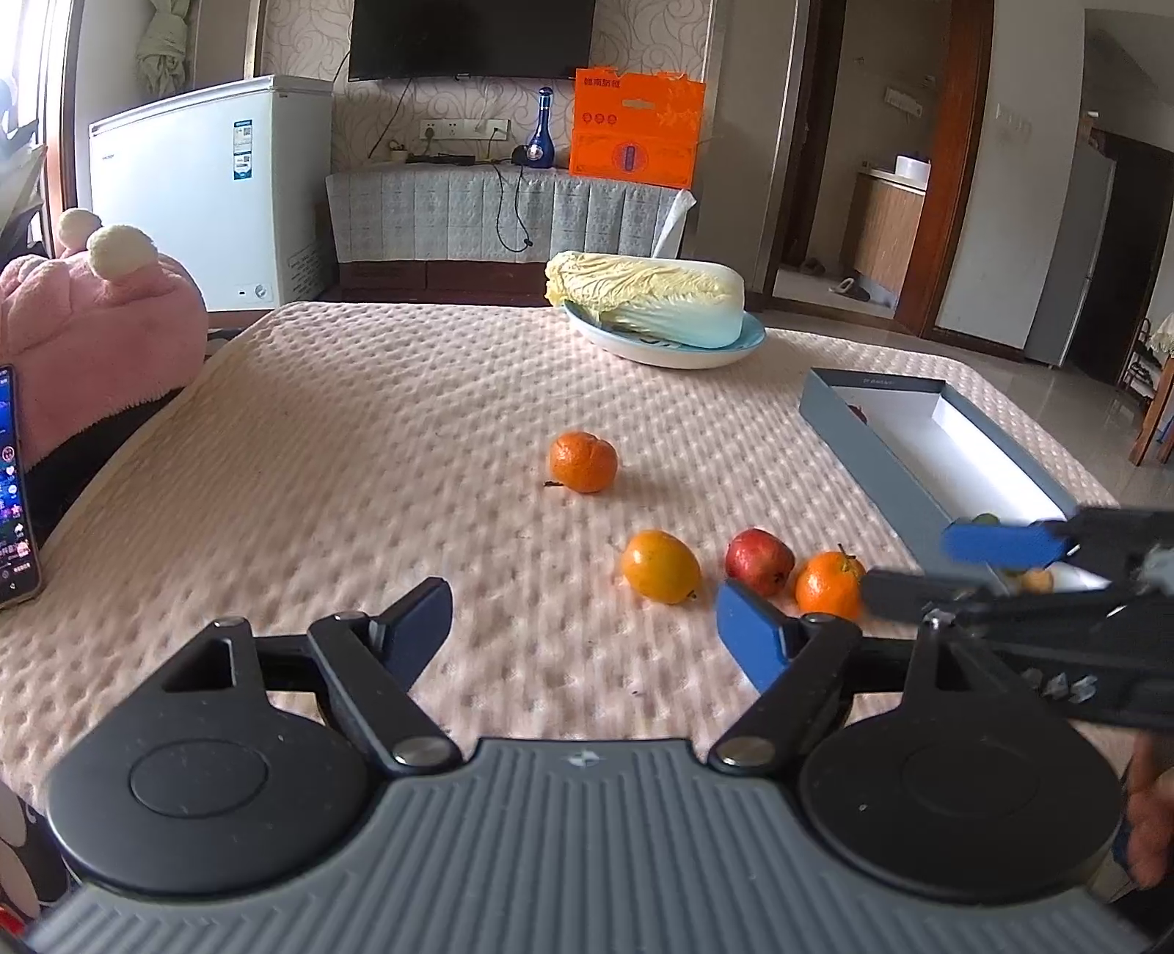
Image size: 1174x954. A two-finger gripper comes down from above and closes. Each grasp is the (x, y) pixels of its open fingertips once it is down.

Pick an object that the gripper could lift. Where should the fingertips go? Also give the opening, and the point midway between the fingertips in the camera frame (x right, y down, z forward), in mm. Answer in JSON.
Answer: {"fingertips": [[533, 498], [623, 451]], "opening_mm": 79, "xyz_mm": [-3, 8, 334]}

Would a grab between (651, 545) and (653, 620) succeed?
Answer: Yes

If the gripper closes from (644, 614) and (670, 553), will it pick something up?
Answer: Yes

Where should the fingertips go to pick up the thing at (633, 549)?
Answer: [[594, 600], [700, 553]]

